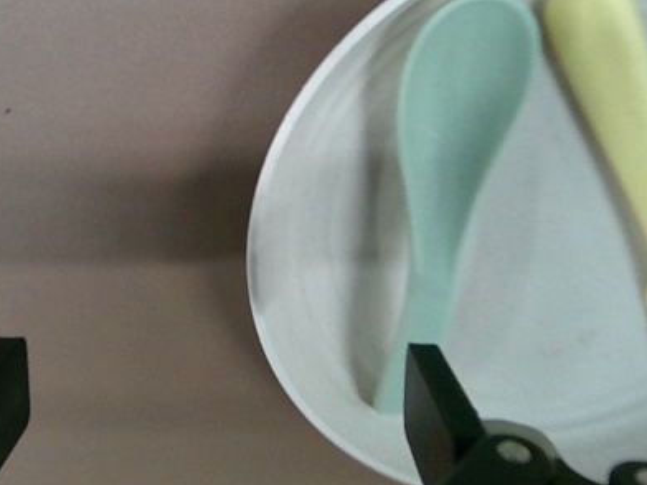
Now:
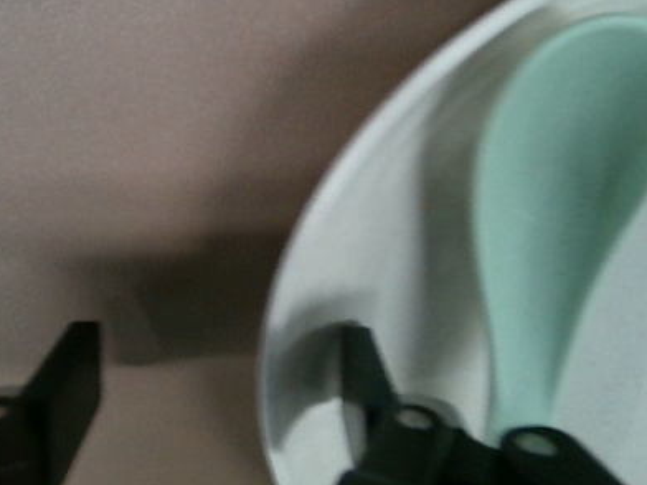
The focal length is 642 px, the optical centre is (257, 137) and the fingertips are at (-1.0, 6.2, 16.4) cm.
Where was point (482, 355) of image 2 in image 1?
[406, 246]
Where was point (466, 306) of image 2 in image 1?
[396, 208]
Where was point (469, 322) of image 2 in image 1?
[399, 221]
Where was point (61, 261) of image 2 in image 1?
[92, 180]
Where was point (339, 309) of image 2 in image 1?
[304, 209]
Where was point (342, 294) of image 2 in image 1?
[307, 199]
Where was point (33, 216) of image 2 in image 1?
[75, 141]
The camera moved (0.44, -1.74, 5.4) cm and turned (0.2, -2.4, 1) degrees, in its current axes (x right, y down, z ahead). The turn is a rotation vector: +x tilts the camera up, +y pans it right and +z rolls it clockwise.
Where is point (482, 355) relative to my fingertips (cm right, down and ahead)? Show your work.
In image 1: (406, 246)
Lens distortion: small
Without the rotation = (406, 246) rotated by (-0.2, 2.4, -1) degrees = (437, 247)
Disparity in y = 247 − 355 = -108 px
Pixels from centre = 247 − 137 = 110 px
Depth = (focal length × move down − pixels from centre × move ahead) ÷ disparity = (642 × (-1.74) − 110 × 5.4) ÷ (-108) = (-1117.08 − 594) ÷ (-108) = -1711.08 ÷ (-108) = 15.8 cm
Right of the camera = (x − centre x) × depth ÷ focal length = (482 − 257) × 15.8 ÷ 642 = 5.5 cm
Down from the camera = (y − centre y) × depth ÷ focal length = (355 − 137) × 15.8 ÷ 642 = 5.4 cm
Offset = (right, down, depth) − fingertips = (5.5, 5.4, 15.8) − (-1.0, 6.2, 16.4) = (6.5, -0.8, -0.6) cm
Between the fingers? no
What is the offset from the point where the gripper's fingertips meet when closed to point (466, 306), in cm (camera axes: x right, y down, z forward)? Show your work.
In image 1: (396, 208)
Lens distortion: small
Without the rotation = (396, 208) rotated by (-0.2, 2.4, -1) degrees = (426, 208)
Disparity in y = 208 − 306 = -98 px
Pixels from centre = 208 − 137 = 71 px
Depth = (focal length × move down − pixels from centre × move ahead) ÷ disparity = (642 × (-1.74) − 71 × 5.4) ÷ (-98) = (-1117.08 − 383.4) ÷ (-98) = -1500.48 ÷ (-98) = 15.3 cm
Right of the camera = (x − centre x) × depth ÷ focal length = (466 − 257) × 15.3 ÷ 642 = 5.0 cm
Down from the camera = (y − centre y) × depth ÷ focal length = (306 − 137) × 15.3 ÷ 642 = 4.0 cm
Offset = (right, down, depth) − fingertips = (5.0, 4.0, 15.3) − (-1.0, 6.2, 16.4) = (6.0, -2.2, -1.1) cm
Between the fingers? no
